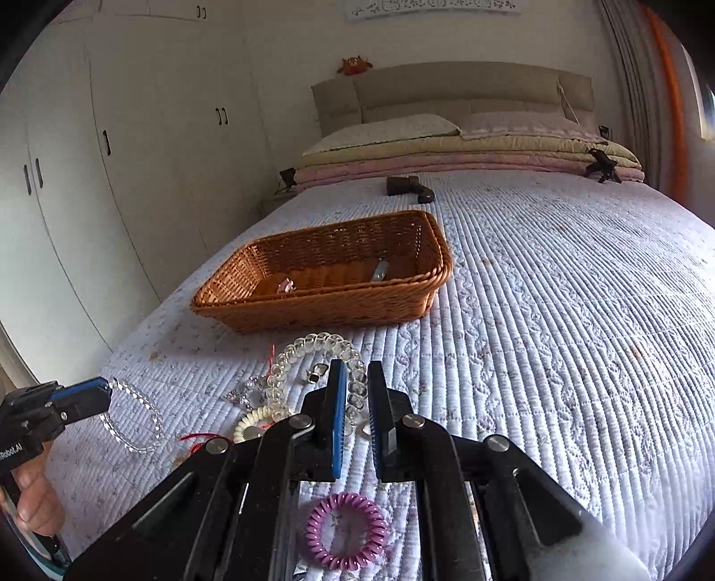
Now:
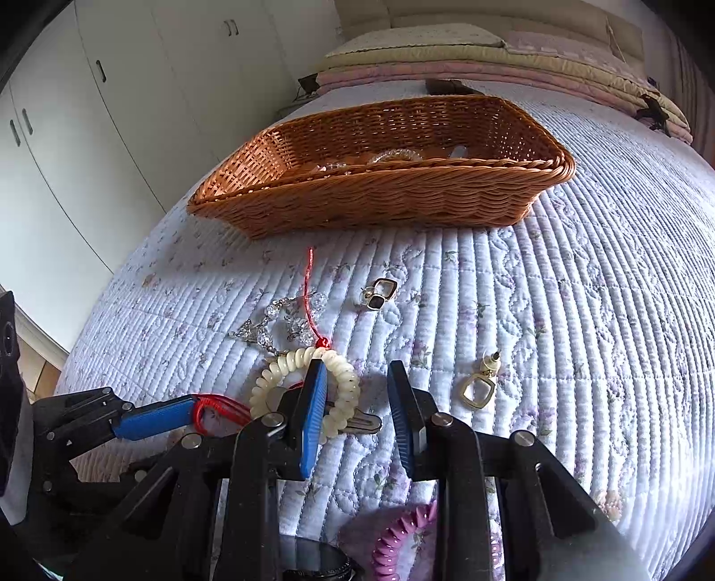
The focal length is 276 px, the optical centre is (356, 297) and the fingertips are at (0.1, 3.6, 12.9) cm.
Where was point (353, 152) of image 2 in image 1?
[312, 265]
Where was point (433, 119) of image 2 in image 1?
[371, 236]
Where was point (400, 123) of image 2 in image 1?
[347, 241]
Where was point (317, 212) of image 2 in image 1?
[279, 319]
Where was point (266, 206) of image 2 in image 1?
[245, 314]
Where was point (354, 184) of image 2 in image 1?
[300, 303]
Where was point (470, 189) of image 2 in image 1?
[374, 301]
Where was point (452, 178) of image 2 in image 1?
[359, 296]
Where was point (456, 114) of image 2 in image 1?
[389, 229]
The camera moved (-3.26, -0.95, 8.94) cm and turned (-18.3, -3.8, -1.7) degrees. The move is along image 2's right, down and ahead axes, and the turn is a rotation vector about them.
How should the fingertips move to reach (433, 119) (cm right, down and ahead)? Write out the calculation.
In image 1: (371, 236)
Lens distortion: too large to triangulate
Estimated depth ≈ 23.7 cm
Right of the camera ≈ 8.1 cm
Down from the camera ≈ -18.7 cm
From the fingertips = (right, down, depth) - fingertips = (8.1, -18.7, 23.7) - (0.1, 3.6, 12.9) = (8.0, -22.3, 10.8) cm
If I closed now, would that point be between the fingertips? no
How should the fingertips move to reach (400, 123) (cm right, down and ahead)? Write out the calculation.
In image 1: (347, 241)
Lens distortion: too large to triangulate
Estimated depth ≈ 24.9 cm
Right of the camera ≈ 4.7 cm
Down from the camera ≈ -18.6 cm
From the fingertips = (right, down, depth) - fingertips = (4.7, -18.6, 24.9) - (0.1, 3.6, 12.9) = (4.6, -22.2, 12.0) cm
If I closed now, would that point be between the fingertips? no
